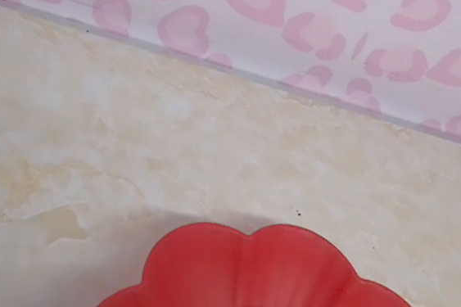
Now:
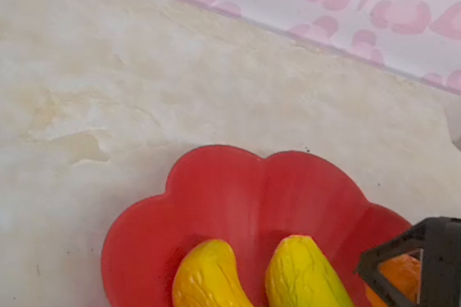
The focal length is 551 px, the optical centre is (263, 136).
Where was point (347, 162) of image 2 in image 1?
[339, 226]
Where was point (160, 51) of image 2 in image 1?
[145, 112]
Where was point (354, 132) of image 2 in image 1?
[347, 190]
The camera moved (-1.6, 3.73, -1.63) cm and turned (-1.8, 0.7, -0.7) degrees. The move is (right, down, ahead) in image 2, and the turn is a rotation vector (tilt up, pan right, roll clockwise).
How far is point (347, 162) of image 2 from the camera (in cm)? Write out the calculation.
Same point in image 1: (339, 226)
Lens distortion: small, but non-square pixels can throw off triangulation
Estimated depth ~ 52.2 cm
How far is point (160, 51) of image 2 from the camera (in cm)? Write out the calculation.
Same point in image 1: (145, 112)
Lens distortion: small, but non-square pixels can throw off triangulation
Estimated depth ~ 51.6 cm
